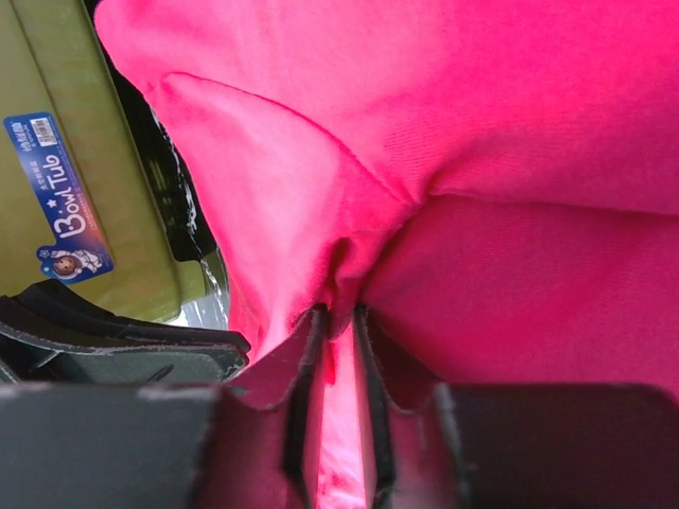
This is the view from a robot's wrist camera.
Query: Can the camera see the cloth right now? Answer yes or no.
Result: yes
